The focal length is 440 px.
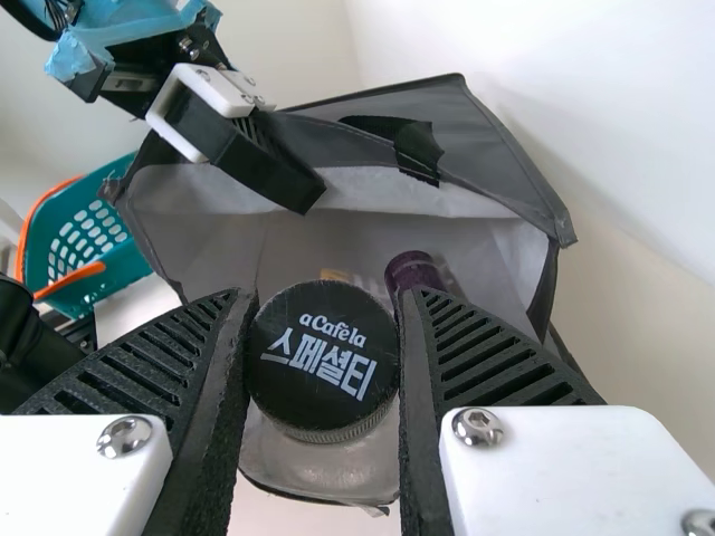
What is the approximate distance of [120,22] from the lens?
0.217 metres

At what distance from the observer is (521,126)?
0.565 metres

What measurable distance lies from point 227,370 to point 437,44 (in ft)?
2.207

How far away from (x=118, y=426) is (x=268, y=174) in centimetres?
19.2

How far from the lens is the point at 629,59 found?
389 millimetres

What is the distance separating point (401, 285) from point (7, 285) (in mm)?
412

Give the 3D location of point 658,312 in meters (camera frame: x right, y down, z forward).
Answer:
(0.291, 0.043, 0.421)

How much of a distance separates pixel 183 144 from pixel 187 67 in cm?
3.8

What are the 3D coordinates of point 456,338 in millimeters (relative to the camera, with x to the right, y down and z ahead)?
(21, 15, 94)

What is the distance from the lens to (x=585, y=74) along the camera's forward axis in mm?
439

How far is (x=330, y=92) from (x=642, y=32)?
0.636 m

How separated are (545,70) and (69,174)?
77.1 centimetres

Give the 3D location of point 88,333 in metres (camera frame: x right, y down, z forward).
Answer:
(-0.358, 0.087, 0.577)

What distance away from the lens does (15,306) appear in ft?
1.505

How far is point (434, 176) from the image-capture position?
0.856 feet

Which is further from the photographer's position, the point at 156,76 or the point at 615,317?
the point at 615,317

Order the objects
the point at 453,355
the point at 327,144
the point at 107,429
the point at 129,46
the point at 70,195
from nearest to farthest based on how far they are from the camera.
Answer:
the point at 107,429, the point at 453,355, the point at 129,46, the point at 327,144, the point at 70,195

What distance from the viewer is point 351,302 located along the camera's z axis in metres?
0.108

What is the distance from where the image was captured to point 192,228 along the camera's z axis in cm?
28.6

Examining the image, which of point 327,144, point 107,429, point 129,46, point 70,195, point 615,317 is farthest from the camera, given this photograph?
point 70,195

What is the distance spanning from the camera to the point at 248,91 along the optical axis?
264 millimetres

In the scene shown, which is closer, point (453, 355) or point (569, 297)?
point (453, 355)
